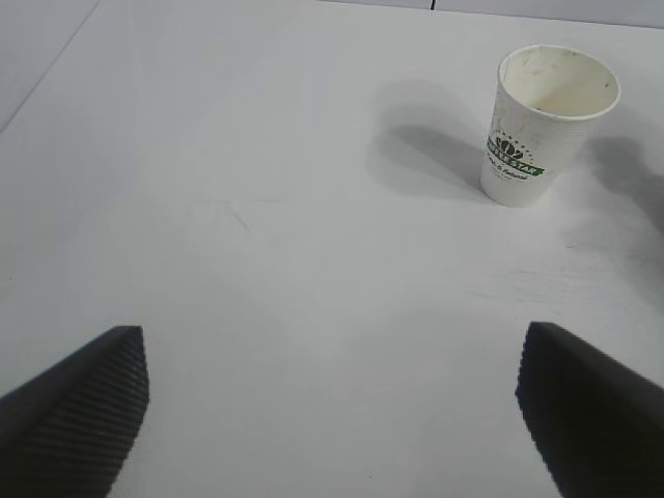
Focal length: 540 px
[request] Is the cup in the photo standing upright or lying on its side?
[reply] The cup is standing upright.
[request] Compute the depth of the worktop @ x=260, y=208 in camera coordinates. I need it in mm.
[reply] Approximately 479mm.
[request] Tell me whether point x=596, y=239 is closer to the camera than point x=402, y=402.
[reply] No.
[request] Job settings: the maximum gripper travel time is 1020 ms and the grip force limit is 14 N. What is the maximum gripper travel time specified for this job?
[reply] The maximum gripper travel time is 1020 ms.
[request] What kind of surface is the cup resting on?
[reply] The cup is resting on a smooth, pale, flat surface.
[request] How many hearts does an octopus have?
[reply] An octopus has three hearts.
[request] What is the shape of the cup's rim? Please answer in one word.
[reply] Circular
